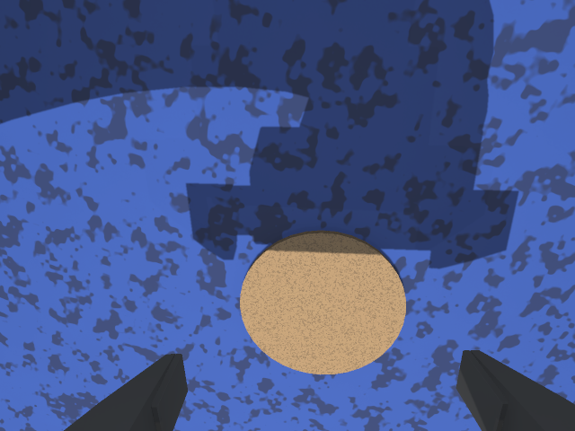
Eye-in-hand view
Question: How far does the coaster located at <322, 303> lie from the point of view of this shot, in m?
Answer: about 0.166 m

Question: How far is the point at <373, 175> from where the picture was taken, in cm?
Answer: about 14.6 cm

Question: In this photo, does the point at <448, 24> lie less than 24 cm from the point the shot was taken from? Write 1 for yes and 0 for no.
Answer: 1

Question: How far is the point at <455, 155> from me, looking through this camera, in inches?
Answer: about 5.5 in

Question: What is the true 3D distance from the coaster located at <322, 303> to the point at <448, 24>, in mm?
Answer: about 141 mm

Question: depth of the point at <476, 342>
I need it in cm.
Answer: about 17.0 cm

